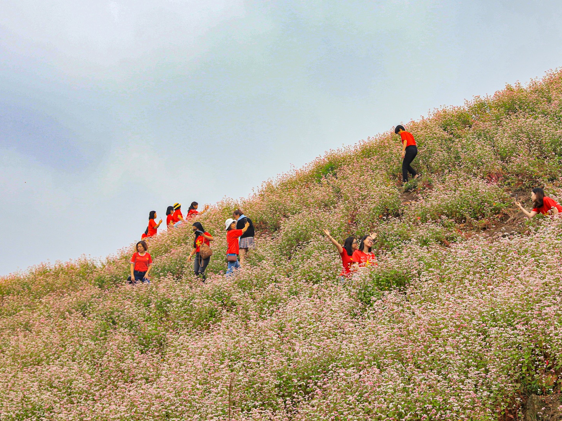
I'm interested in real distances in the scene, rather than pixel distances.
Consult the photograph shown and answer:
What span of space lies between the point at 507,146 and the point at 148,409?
1238cm

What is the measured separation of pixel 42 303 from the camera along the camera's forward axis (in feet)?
53.0

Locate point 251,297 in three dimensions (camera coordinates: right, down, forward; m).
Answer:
(-0.67, 1.99, 11.29)

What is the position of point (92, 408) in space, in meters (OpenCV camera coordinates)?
(-3.02, 3.17, 7.97)

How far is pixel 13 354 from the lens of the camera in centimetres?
1151

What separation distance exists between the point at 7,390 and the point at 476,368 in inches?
335

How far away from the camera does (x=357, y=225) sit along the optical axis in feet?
47.1

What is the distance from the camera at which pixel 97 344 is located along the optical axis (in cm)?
1116

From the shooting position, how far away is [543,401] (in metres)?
5.52

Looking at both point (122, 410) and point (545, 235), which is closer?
point (122, 410)

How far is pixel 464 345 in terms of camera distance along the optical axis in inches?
238

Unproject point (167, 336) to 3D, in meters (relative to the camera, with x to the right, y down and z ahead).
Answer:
(-2.41, 2.67, 10.48)

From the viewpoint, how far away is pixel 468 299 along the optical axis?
6728 millimetres

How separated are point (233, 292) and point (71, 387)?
392 centimetres

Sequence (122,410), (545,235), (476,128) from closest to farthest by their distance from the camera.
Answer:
(122,410) → (545,235) → (476,128)

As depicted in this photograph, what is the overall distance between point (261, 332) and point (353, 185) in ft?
29.6

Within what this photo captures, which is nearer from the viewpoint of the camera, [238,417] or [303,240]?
[238,417]

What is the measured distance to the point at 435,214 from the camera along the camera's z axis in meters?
12.8

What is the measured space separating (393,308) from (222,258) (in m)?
8.25

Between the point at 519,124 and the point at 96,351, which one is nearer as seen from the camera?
the point at 96,351

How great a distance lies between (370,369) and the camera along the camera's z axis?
614cm

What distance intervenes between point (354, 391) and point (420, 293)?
2.70m

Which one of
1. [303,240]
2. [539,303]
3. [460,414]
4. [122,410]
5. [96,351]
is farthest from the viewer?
[303,240]
